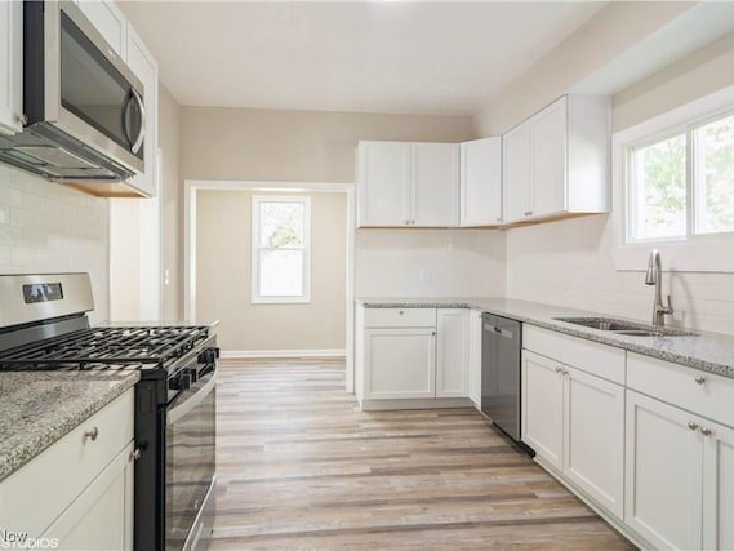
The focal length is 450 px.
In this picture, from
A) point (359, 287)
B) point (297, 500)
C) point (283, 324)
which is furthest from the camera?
point (283, 324)

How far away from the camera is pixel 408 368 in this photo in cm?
376

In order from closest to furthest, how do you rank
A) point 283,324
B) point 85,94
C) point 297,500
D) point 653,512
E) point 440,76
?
point 85,94 < point 653,512 < point 297,500 < point 440,76 < point 283,324

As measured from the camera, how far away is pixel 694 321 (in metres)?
2.27

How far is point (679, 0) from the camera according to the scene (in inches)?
78.1

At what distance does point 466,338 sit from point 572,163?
63.3 inches

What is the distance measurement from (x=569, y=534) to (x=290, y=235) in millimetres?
4772

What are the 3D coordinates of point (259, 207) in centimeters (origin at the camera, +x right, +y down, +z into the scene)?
(-141, -90, 595)

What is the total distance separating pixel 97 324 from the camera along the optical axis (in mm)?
2295

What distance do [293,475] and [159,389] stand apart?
1.55 m

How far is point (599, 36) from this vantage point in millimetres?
2563

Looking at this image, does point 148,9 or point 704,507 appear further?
point 148,9

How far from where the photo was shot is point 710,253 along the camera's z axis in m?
2.18

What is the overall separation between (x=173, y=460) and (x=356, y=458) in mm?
1635

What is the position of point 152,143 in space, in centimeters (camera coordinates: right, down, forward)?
(-109, -67, 229)

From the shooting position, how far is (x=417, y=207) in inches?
158

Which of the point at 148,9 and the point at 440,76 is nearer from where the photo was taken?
the point at 148,9

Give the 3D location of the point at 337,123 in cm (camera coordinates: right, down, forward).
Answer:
(-28, -145, 431)

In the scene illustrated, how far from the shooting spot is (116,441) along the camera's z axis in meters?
1.19

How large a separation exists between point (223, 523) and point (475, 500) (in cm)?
126

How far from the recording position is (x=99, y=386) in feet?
3.74

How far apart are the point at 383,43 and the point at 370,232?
5.78 ft

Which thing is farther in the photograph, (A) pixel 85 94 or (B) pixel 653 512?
(B) pixel 653 512
